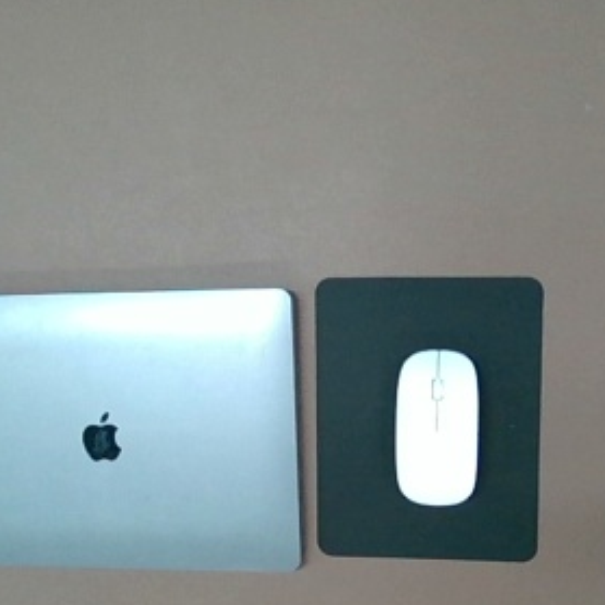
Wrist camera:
- Is the statement that the silver laptop outsizes the white mouse in real life untrue?
a. no b. yes
- a
- Which direction, left or right as seen by the camera, moves the white mouse horizontally farther from the silver laptop?
a. right b. left
- a
- If you listed the objects in the order a Hebrew reader scans a line, which comes first, the white mouse or the silver laptop?
a. the white mouse b. the silver laptop
- a
- Suppose a drawer is sized exactly for the white mouse. Could the silver laptop go in it?
a. no b. yes
- a
